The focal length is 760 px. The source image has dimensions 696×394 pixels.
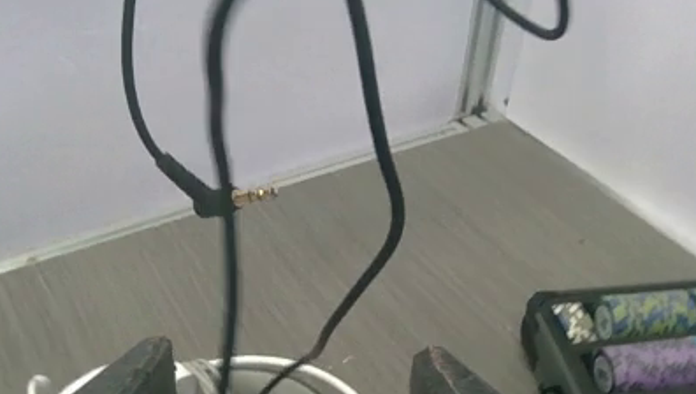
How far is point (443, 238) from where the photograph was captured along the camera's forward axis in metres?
0.76

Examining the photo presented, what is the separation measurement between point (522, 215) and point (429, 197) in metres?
0.10

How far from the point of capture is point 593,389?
1.773 ft

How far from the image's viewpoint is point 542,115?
92.7 centimetres

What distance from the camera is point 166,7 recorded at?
732mm

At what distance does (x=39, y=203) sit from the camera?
768mm

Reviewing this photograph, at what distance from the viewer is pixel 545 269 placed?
72.4cm

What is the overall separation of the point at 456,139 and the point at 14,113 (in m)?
0.48

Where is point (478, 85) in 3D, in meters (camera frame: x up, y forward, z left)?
(0.139, 0.994, -0.164)

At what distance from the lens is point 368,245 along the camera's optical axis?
2.432ft

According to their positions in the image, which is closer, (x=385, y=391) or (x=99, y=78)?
(x=385, y=391)

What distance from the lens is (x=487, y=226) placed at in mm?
778

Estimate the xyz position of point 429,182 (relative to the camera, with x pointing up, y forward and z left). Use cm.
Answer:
(1.5, 83.7, -8.7)

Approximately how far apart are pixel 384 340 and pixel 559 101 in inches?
15.94

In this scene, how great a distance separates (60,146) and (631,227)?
579 mm

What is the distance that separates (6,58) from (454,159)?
47.6 cm

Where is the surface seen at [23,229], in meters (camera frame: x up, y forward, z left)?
(-0.034, 0.774, 0.338)

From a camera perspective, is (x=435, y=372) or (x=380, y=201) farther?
(x=380, y=201)

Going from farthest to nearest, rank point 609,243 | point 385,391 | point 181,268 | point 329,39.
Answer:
1. point 329,39
2. point 609,243
3. point 181,268
4. point 385,391

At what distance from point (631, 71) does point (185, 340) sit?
522 millimetres

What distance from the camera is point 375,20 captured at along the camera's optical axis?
88.5 cm

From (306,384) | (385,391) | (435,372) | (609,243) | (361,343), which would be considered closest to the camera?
(435,372)

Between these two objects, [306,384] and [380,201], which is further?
[380,201]
